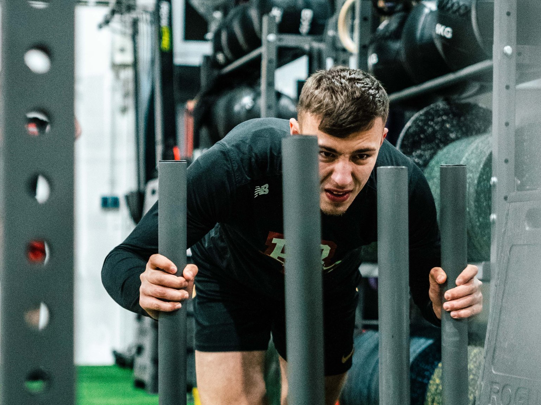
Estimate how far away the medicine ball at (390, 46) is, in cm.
417.2
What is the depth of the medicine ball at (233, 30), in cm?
666.0
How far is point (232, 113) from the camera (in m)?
6.609
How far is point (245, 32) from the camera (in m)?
6.281
